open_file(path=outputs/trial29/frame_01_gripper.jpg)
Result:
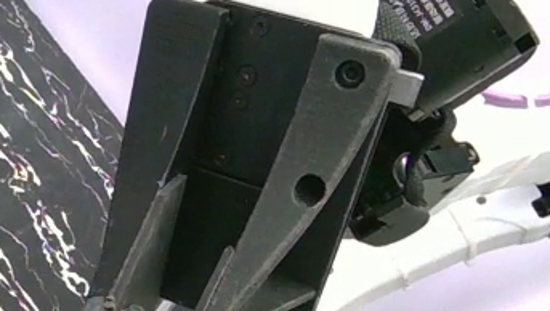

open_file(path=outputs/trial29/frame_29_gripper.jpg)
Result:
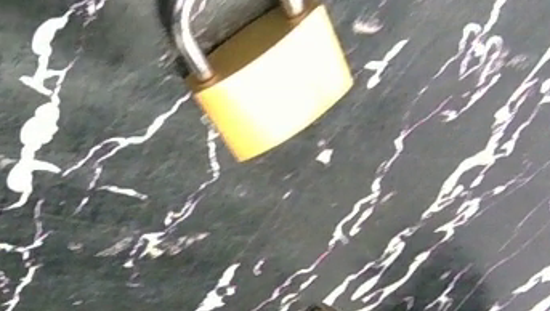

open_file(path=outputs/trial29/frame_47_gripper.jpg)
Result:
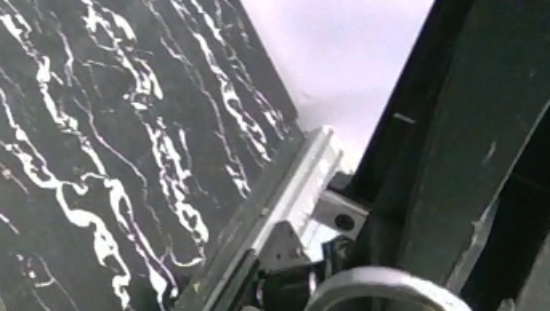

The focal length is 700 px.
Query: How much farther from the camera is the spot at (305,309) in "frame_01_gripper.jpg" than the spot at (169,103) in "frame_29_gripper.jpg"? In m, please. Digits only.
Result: 0.037
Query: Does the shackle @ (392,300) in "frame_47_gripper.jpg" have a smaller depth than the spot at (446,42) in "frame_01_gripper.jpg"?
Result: yes
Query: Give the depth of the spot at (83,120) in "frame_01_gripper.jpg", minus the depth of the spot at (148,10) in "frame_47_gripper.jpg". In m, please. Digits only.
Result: 0.147
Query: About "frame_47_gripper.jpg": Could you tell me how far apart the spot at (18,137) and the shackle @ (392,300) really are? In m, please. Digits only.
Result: 0.343
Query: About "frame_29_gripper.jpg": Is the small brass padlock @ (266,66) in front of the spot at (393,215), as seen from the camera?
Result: yes
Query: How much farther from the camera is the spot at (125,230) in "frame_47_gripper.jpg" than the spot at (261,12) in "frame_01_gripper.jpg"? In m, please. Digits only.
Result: 0.293
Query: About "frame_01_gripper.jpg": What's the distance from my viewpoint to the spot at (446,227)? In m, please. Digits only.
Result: 0.536
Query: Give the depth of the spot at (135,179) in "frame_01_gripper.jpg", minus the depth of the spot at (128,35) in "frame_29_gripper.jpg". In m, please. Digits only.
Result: 0.029
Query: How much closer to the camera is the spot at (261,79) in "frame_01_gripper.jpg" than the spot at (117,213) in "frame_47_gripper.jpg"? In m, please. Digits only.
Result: 0.286
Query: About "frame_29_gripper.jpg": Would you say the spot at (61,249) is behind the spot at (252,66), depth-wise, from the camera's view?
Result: yes
